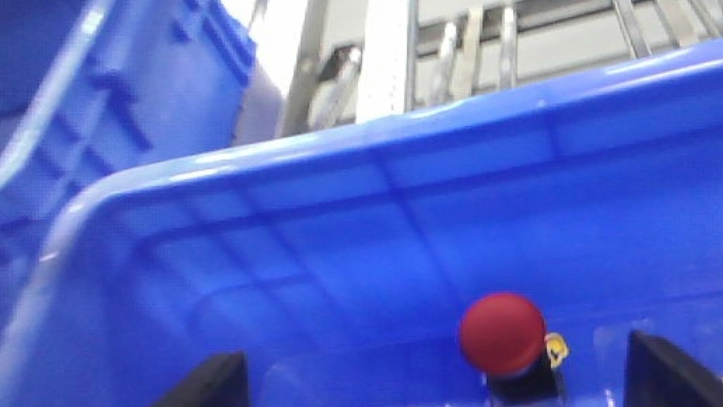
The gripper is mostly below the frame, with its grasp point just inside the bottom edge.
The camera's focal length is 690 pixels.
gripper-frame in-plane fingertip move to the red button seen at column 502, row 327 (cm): right: 3, down: 8
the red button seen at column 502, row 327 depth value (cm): 30
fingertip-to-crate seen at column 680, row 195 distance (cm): 21
